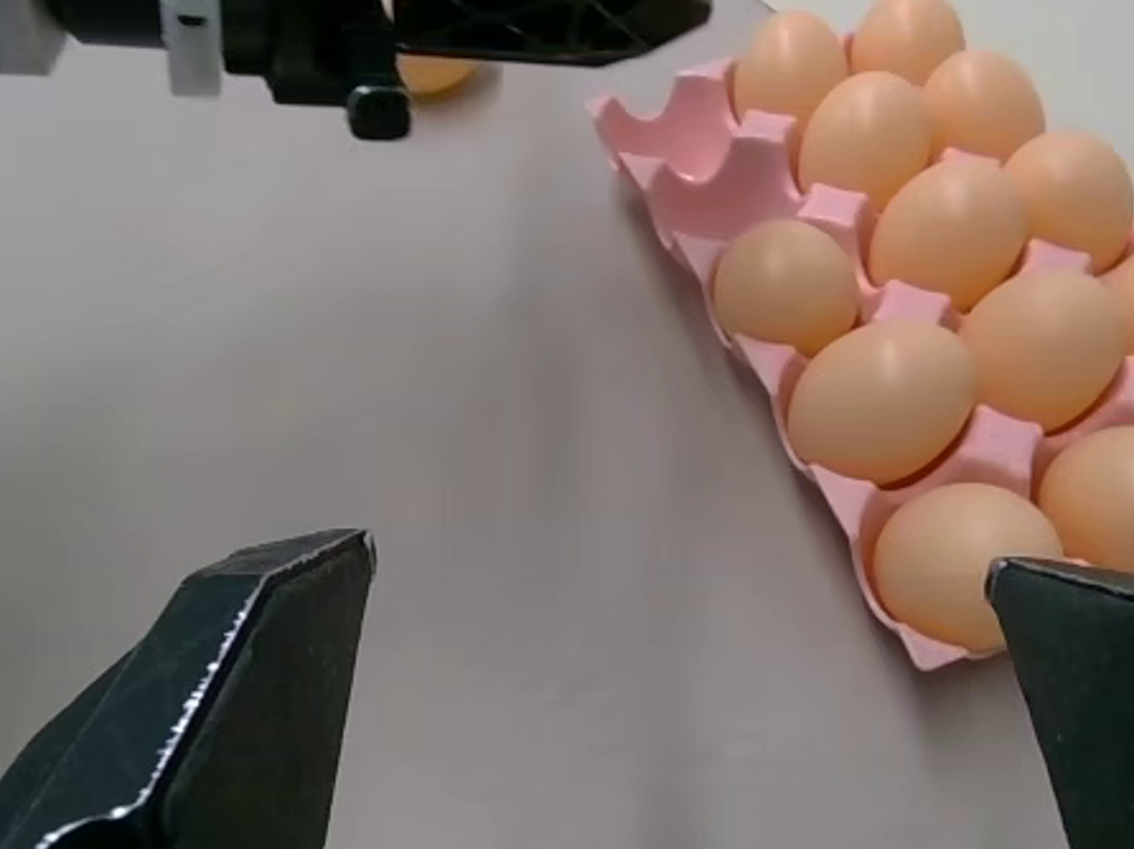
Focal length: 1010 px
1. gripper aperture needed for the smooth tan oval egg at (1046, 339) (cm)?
3.8cm
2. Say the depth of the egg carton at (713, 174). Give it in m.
0.322m
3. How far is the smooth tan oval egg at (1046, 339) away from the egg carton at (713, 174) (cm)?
12.5cm
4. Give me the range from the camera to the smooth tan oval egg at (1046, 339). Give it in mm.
247mm
